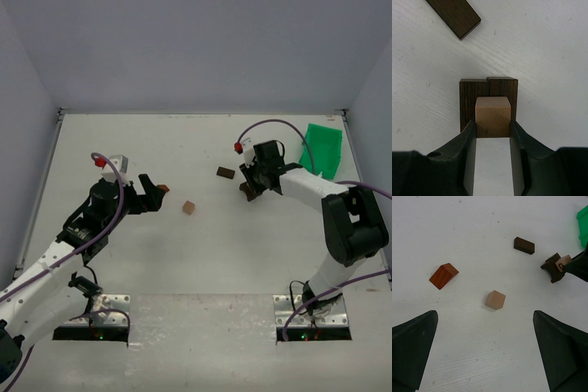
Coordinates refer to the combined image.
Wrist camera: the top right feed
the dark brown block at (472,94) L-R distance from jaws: 2.2 cm to the left
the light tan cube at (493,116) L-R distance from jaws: 0.1 cm to the left
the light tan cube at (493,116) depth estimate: 13.2 cm
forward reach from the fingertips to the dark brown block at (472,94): 2.5 cm
